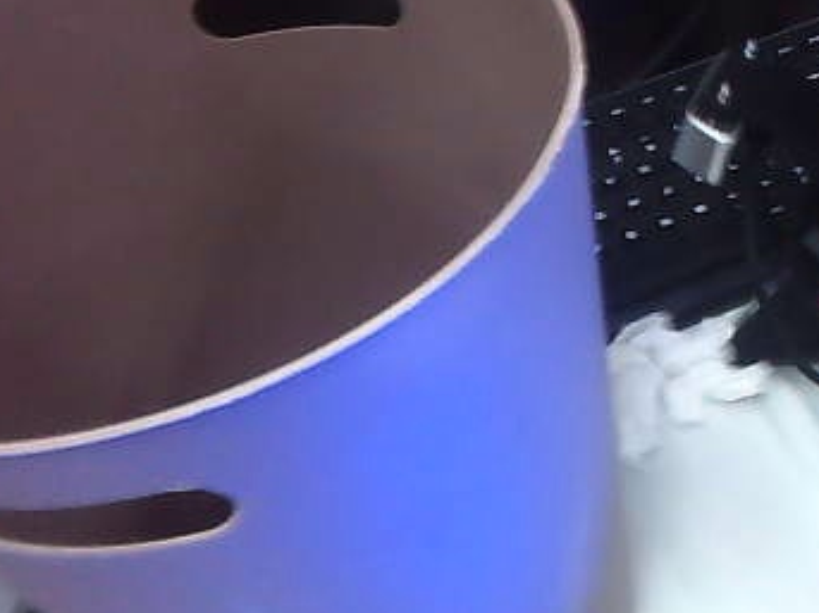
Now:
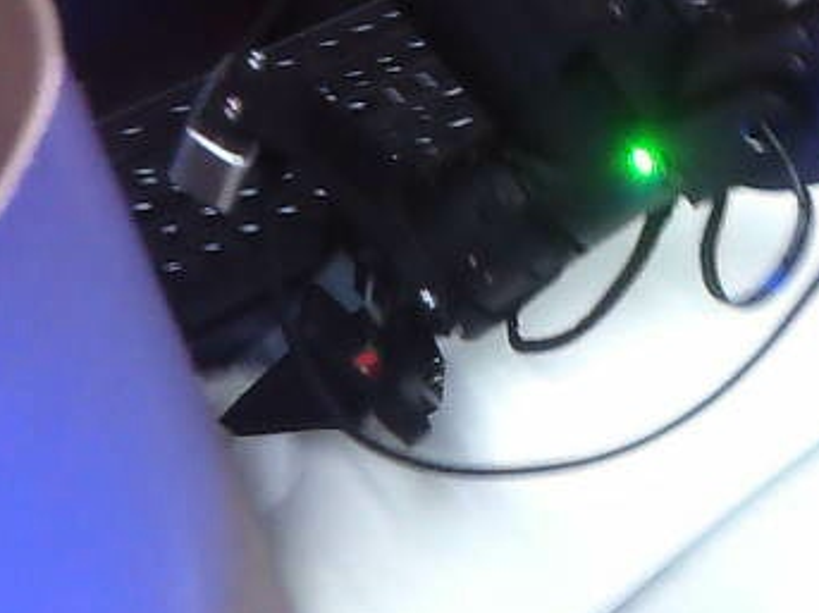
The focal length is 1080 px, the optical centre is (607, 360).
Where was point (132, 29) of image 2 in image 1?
hidden
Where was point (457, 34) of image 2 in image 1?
moved
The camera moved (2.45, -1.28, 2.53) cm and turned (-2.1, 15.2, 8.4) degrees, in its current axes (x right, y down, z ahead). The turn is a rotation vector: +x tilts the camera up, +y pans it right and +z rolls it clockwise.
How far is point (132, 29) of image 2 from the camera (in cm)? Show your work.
In image 1: hidden, so can't triangulate
Depth by eye: about 60.2 cm
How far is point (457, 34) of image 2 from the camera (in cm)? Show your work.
In image 1: it moved, so can't triangulate
Depth by eye: about 33.1 cm
